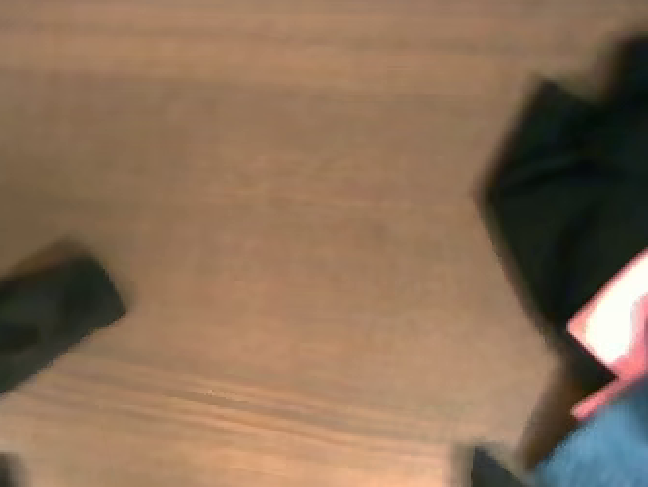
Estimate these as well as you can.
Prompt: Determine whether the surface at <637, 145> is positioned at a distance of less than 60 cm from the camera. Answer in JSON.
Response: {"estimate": true}

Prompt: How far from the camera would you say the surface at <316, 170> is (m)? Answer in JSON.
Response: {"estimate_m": 0.498}

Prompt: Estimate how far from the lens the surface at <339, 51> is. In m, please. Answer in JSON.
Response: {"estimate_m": 0.517}

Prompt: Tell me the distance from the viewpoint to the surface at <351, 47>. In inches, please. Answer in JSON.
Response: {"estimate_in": 20.4}

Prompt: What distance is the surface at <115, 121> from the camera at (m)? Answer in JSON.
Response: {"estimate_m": 0.498}

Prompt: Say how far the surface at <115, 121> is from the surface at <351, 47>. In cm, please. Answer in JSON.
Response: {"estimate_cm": 19.9}

